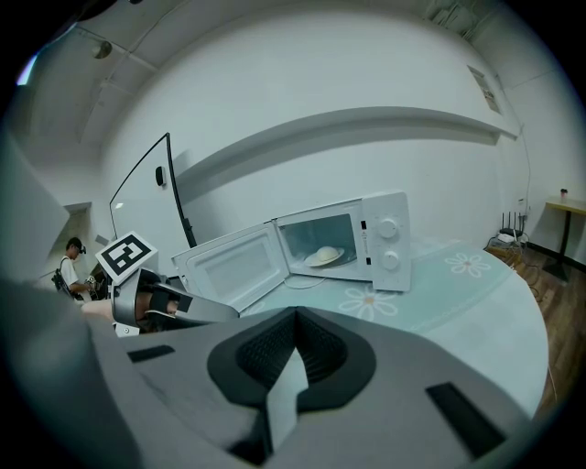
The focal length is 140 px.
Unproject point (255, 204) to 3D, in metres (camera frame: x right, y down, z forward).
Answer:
(-0.252, -0.202, 0.872)

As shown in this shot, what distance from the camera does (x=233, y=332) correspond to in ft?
0.208

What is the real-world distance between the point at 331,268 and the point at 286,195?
555mm

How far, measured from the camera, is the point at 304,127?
693 millimetres

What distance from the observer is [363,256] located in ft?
1.192

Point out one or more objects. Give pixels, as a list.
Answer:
- person [68, 265]

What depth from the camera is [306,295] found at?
43.6 cm

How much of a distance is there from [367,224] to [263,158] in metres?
0.777

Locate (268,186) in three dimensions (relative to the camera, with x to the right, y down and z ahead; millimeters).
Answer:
(-163, -312, 838)

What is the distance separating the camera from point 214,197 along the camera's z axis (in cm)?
89.0

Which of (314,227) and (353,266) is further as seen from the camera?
(314,227)

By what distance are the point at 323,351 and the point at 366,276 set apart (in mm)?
368

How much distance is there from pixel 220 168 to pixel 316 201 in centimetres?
70.1

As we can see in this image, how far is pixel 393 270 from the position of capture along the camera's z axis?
0.290 meters

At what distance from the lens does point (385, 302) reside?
0.977 ft

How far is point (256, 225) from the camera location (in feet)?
1.550

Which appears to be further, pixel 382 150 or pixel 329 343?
pixel 382 150

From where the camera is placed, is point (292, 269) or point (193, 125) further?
point (193, 125)
